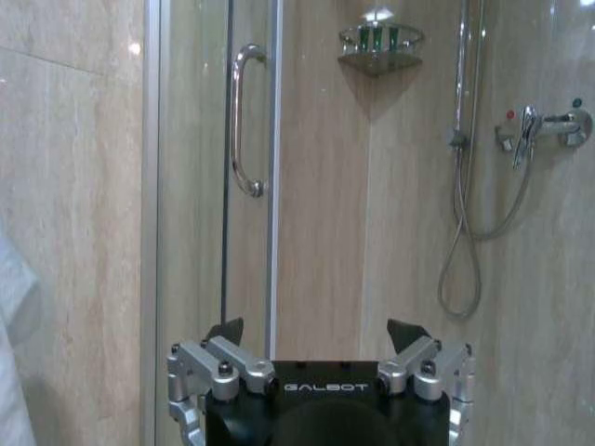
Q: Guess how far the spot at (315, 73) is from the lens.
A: 1065 mm
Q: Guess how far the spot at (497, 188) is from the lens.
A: 897 mm
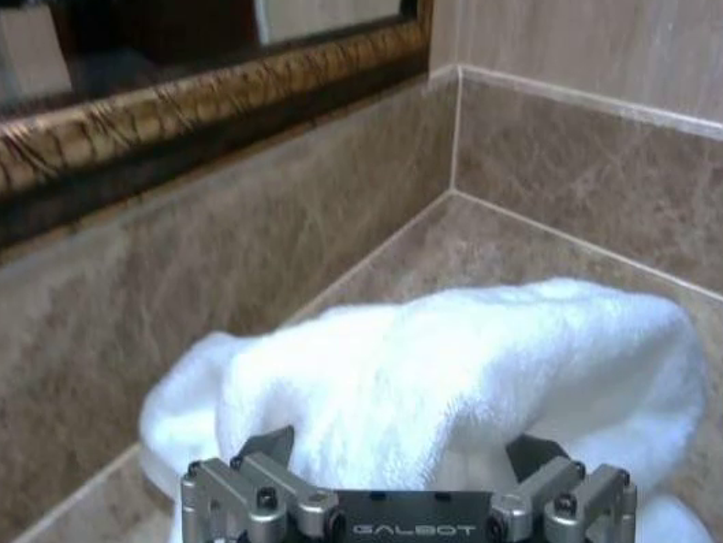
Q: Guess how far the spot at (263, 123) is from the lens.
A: 324 mm
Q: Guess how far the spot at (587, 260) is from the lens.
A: 481 mm
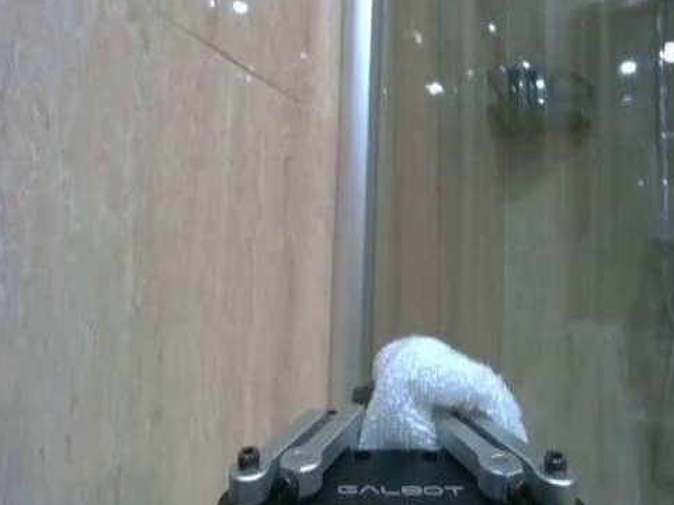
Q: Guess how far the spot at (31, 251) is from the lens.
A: 293 mm
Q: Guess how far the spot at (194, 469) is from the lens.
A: 390 mm
